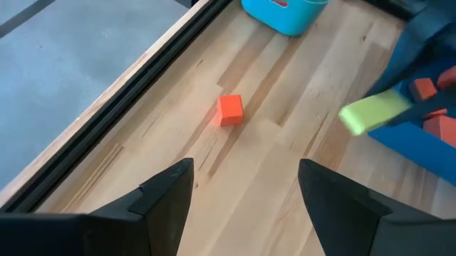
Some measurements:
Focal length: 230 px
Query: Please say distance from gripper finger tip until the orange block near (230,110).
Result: About 183 millimetres straight-line.
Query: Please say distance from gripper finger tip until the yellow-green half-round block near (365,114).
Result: About 152 millimetres straight-line.
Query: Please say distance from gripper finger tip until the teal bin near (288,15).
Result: About 304 millimetres straight-line.
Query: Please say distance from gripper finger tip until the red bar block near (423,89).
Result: About 384 millimetres straight-line.
